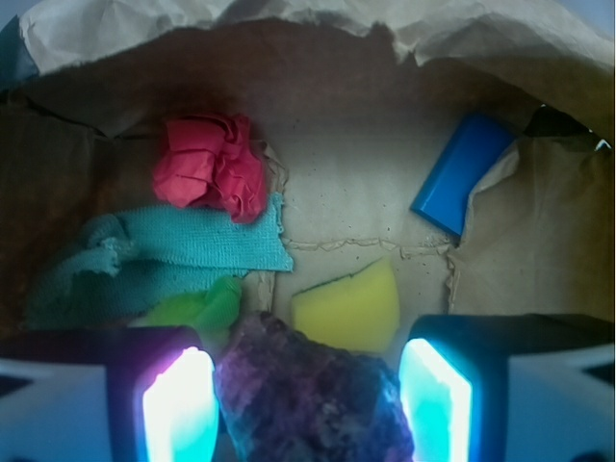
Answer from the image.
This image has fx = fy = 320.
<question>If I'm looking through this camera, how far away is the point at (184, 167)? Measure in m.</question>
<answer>Approx. 0.132m.</answer>
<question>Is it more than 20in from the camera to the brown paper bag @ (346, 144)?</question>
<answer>No.</answer>
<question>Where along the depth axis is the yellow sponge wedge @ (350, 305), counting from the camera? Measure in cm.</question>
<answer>Approx. 16.1cm.</answer>
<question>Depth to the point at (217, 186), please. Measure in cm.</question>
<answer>Approx. 14.3cm.</answer>
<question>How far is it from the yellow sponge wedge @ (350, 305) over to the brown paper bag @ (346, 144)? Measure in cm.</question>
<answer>Approx. 9.2cm.</answer>
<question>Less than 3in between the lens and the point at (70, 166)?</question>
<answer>No.</answer>
